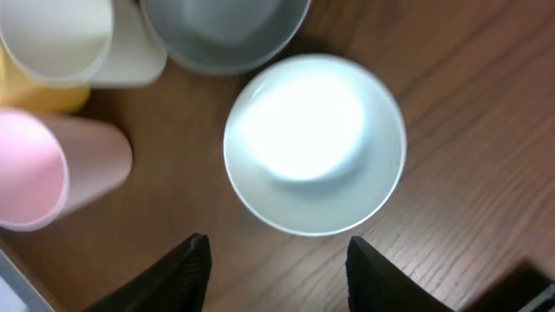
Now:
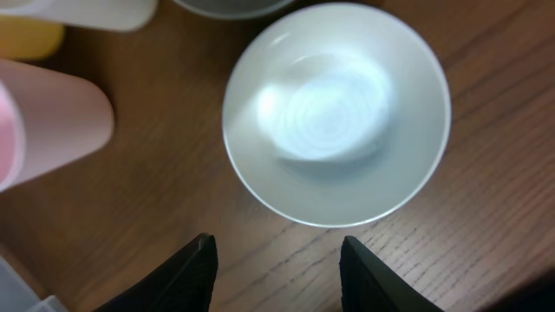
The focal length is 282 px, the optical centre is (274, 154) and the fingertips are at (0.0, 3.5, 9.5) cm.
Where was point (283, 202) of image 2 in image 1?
[278, 216]
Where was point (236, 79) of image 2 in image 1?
[233, 117]
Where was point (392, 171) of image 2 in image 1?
[368, 185]
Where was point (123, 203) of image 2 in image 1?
[142, 228]
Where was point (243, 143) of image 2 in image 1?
[243, 168]
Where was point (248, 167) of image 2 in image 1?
[247, 189]
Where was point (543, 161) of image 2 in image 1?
[497, 168]
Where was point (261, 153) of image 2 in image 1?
[258, 177]
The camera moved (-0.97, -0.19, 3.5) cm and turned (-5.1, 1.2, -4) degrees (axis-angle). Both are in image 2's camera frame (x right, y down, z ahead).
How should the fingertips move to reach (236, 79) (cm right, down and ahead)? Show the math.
In image 1: (233, 117)
Lens distortion: small
Corrected for the turn = (233, 117) rotated by (5.1, -1.2, 4) degrees = (230, 88)
Disparity in y = 88 - 79 = 9 px, too small to triangulate
Depth by eye ≈ 16.8 cm
Right of the camera = (x - centre x) * depth / focal length = (236 - 274) * 16.8 / 282 = -2.3 cm
Down from the camera = (y - centre y) * depth / focal length = (79 - 154) * 16.8 / 282 = -4.5 cm
Offset = (right, down, depth) - fingertips = (-2.3, -4.5, 16.8) - (0.0, 3.5, 9.5) = (-2.3, -8.0, 7.3) cm
If I closed now, would that point be between the fingertips? no
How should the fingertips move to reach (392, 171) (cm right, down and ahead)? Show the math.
In image 1: (368, 185)
Lens distortion: small
Corrected for the turn = (368, 185) rotated by (5.1, -1.2, 4) degrees = (359, 166)
Disparity in x = 359 - 392 = -33 px
Pixels from centre = 359 - 274 = 85 px
Depth = (focal length * move right - pixels from centre * move ahead) / disparity = (282 * (-0.97) - 85 * 3.5) / (-33) = (-273.54 - 297.5) / (-33) = -571.04 / (-33) = 17.3 cm
Right of the camera = (x - centre x) * depth / focal length = (392 - 274) * 17.3 / 282 = 7.2 cm
Down from the camera = (y - centre y) * depth / focal length = (171 - 154) * 17.3 / 282 = 1.0 cm
Offset = (right, down, depth) - fingertips = (7.2, 1.0, 17.3) - (0.0, 3.5, 9.5) = (7.2, -2.5, 7.8) cm
If I closed now, would that point be between the fingertips? no
